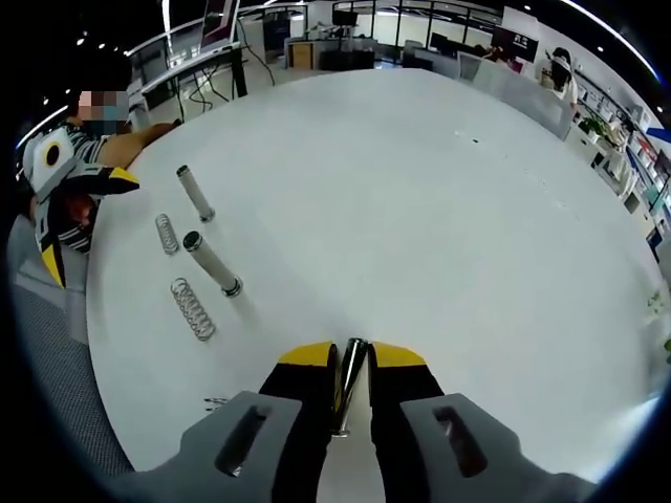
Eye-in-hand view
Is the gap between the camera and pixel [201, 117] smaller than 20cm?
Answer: no
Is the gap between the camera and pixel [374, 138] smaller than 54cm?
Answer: yes
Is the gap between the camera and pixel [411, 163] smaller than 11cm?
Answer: no
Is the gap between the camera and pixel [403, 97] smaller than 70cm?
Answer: yes
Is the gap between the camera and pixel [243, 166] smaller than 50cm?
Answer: yes
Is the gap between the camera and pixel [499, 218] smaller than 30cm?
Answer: yes
